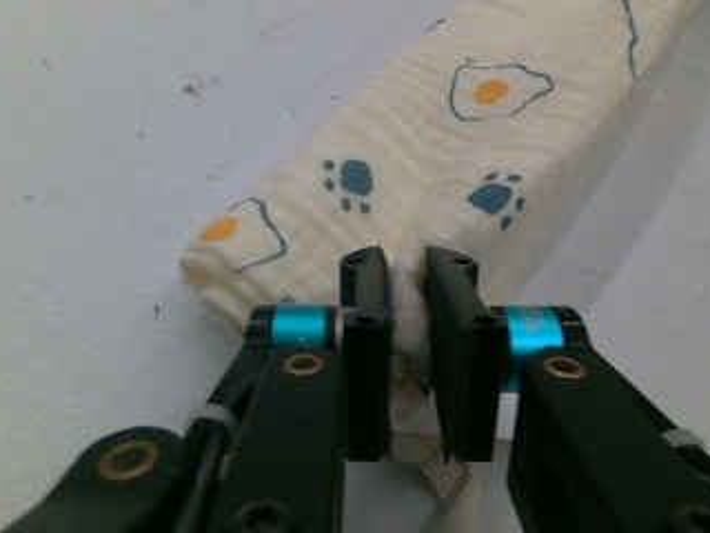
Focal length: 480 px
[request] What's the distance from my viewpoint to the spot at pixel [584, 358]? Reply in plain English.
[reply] I'd say 2.8 inches.
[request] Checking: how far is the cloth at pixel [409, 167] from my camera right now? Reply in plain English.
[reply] Roughly 5.0 inches.
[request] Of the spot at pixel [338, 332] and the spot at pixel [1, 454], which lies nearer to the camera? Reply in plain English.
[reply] The nearer one is the spot at pixel [338, 332].
